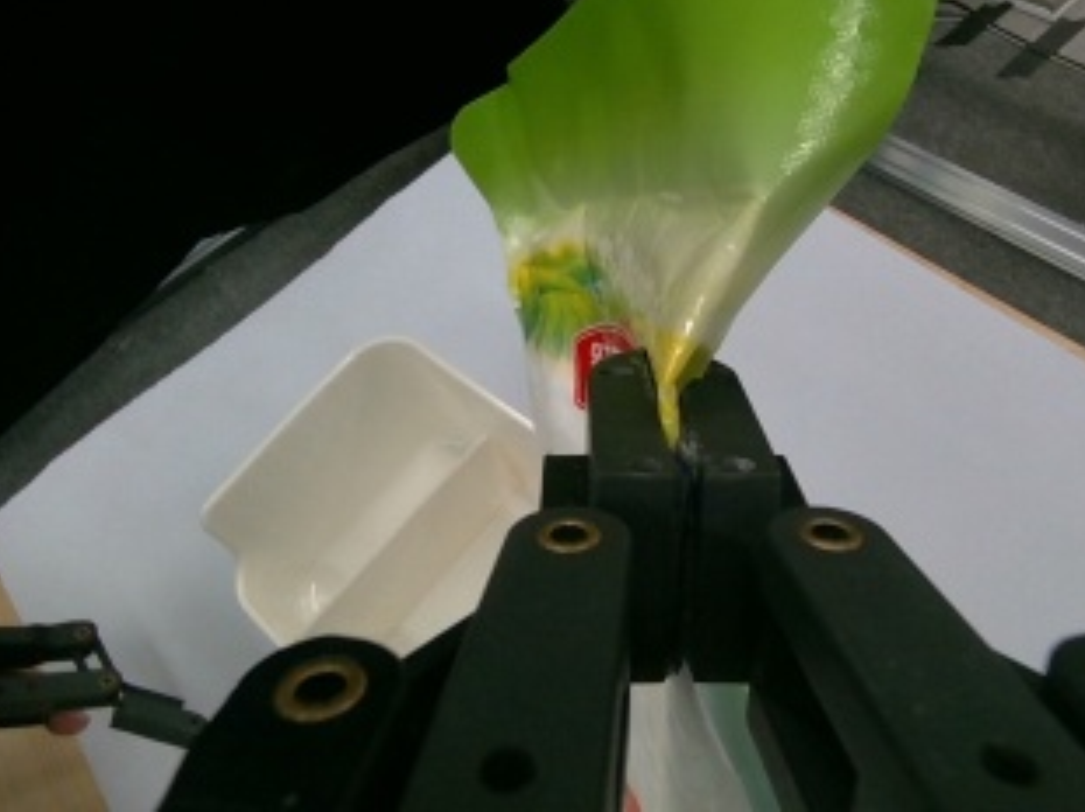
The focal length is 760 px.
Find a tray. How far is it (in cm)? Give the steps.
Pixel: (281, 551)
Edge pixels: (264, 632), (492, 395)
Size in pixels = √((492 - 264)² + (632 - 395)²) = 329 px
Real size ≈ 15.3 cm
Distance = focal length × real size / size in pixels = 760 × 15.3 / 329 = 35.3 cm
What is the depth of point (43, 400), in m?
1.351
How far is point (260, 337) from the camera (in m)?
0.500
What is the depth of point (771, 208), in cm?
9.3
